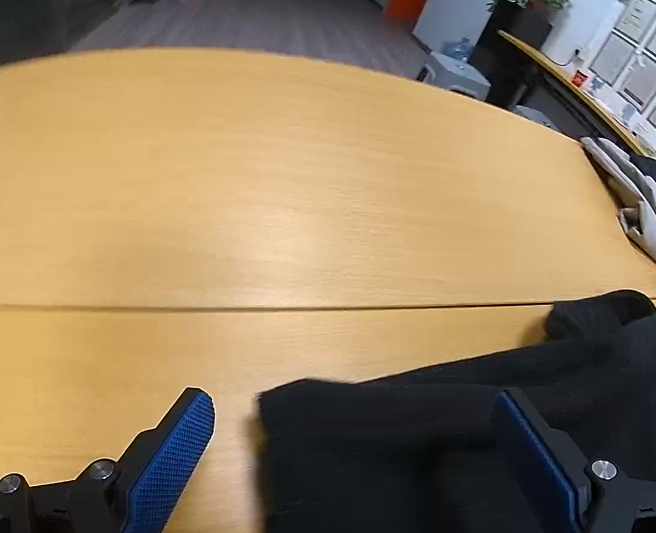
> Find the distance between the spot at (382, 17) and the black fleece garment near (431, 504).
208.4 in
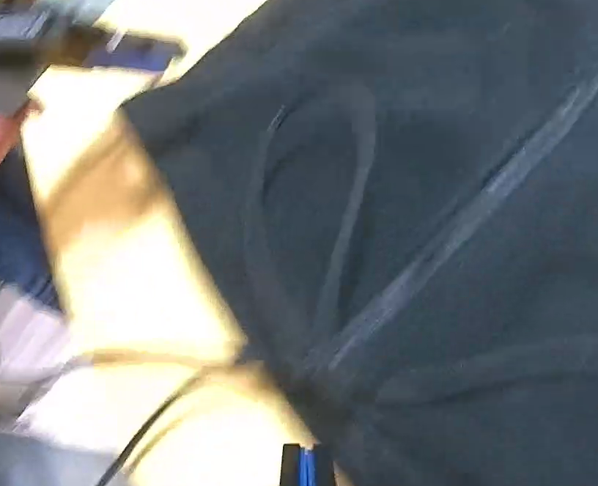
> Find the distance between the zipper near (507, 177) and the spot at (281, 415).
6.2 in
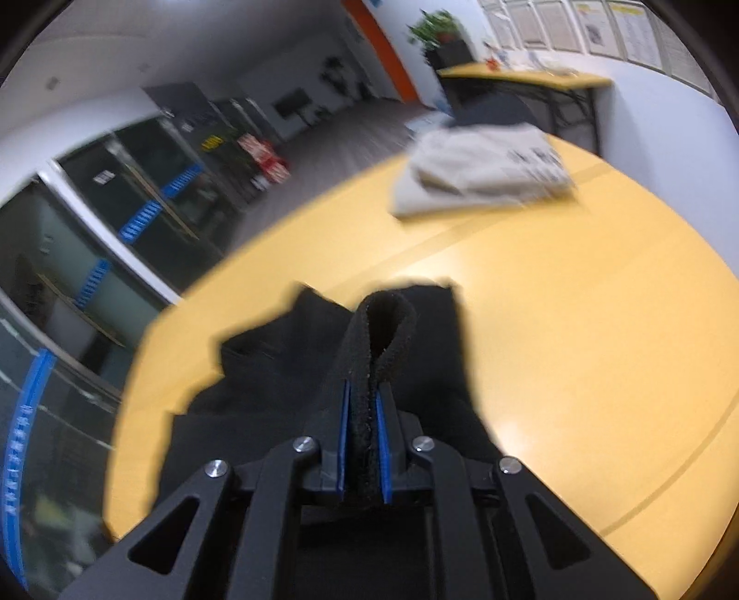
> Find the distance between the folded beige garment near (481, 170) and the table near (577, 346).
12.5 in
